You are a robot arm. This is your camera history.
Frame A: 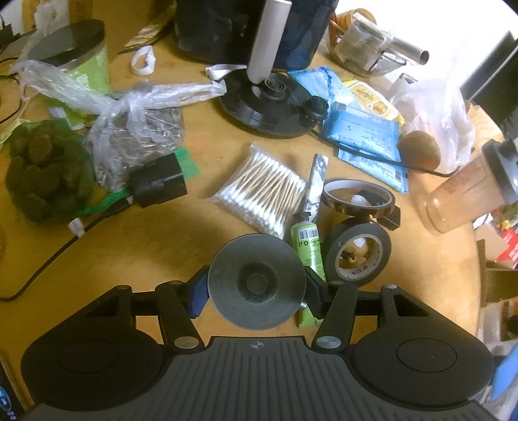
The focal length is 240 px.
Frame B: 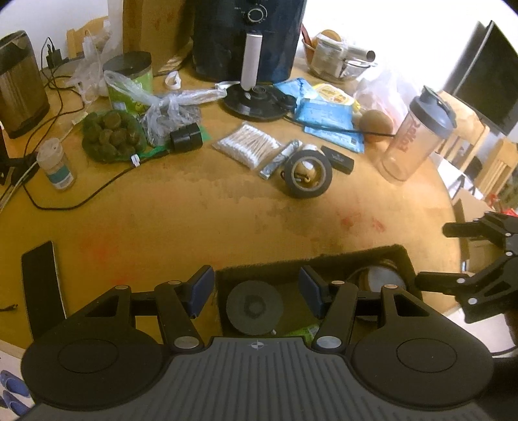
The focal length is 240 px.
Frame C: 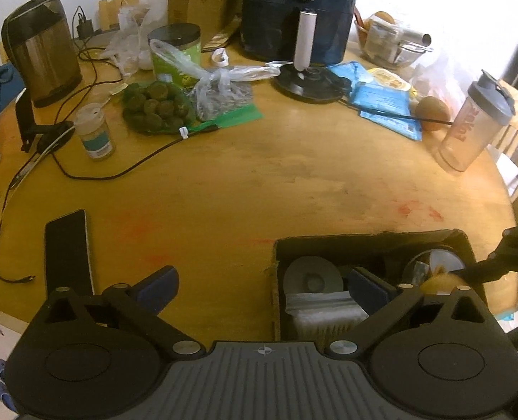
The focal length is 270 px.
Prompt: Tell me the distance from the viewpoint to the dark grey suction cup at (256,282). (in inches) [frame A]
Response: 4.6 inches.

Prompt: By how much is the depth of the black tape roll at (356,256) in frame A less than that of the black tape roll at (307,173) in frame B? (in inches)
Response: 5.4 inches.

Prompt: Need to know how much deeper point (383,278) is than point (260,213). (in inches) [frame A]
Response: 1.6 inches.

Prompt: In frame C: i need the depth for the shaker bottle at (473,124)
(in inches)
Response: 12.5 inches.

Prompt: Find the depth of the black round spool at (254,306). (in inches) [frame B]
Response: 9.3 inches.

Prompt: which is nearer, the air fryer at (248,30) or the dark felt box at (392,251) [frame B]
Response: The dark felt box.

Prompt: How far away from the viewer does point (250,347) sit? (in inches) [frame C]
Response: 2.4 inches.

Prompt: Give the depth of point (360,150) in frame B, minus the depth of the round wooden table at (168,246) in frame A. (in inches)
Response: 9.9 inches.

